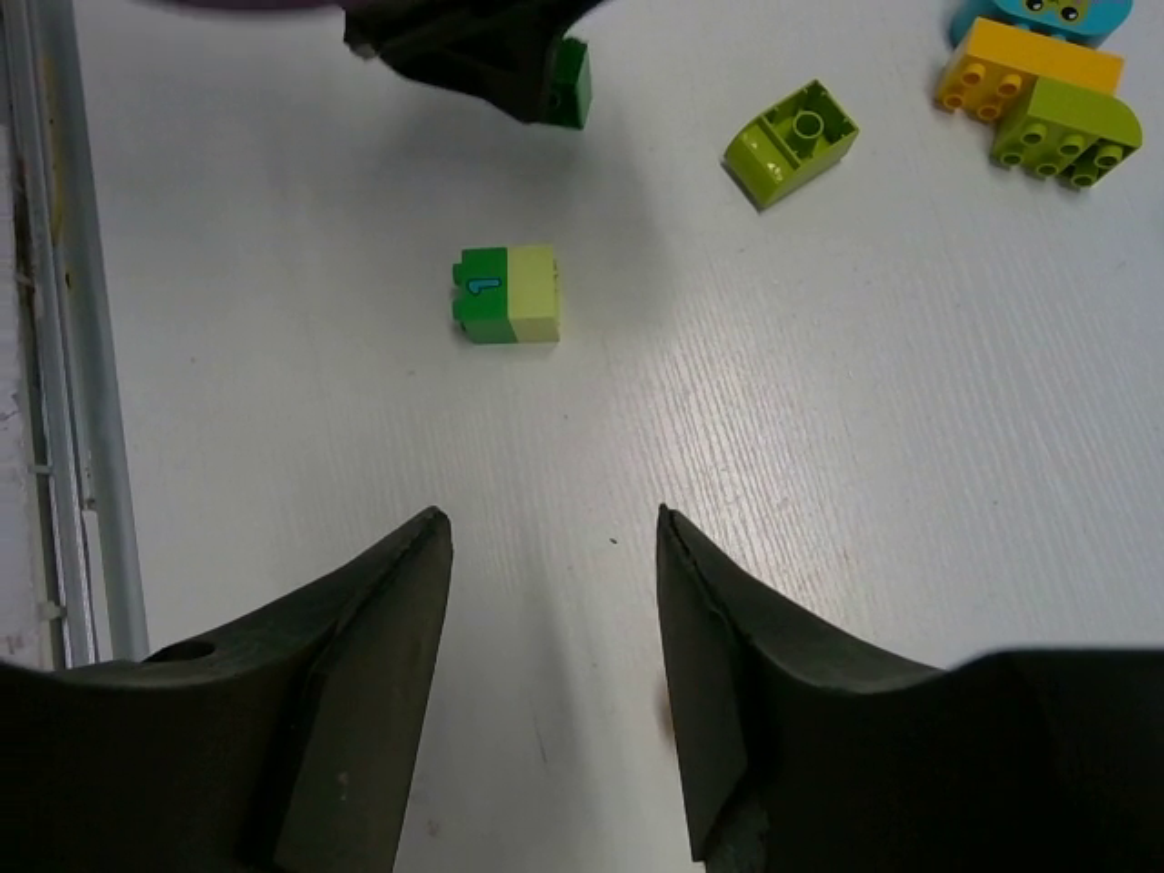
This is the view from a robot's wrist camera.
If you walked around to the far side and faced the camera, would the green-and-lime lego at (806,131) be on your left or right relative to the small dark green lego at (568,110)?
left
Pick the item nearer the photo's right edge: the green-and-lime lego at (806,131) or the small dark green lego at (568,110)?
the green-and-lime lego
